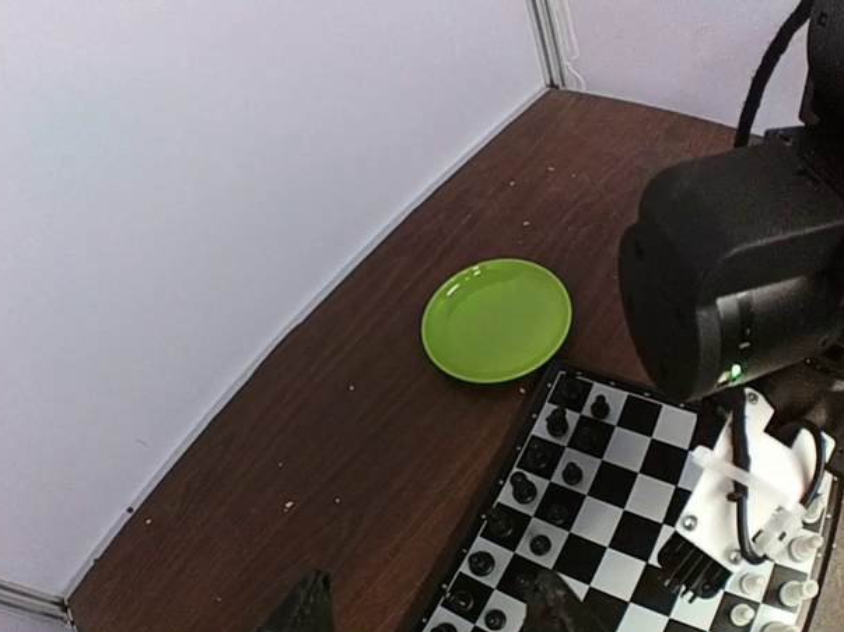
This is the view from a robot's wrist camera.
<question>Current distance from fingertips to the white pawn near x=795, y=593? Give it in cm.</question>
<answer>31.5</answer>
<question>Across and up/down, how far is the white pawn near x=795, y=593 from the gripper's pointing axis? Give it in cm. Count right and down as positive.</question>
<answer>25.8, 16.3</answer>
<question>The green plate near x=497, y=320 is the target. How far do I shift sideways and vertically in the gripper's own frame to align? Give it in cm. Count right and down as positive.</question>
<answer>6.9, 8.0</answer>
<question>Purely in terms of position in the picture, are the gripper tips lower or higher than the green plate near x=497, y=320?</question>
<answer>lower</answer>
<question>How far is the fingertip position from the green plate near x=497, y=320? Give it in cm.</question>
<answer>39.2</answer>
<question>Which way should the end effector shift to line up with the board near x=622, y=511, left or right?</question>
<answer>right</answer>
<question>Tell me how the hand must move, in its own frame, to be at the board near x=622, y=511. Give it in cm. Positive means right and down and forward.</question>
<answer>14.6, 15.5, 18.0</answer>
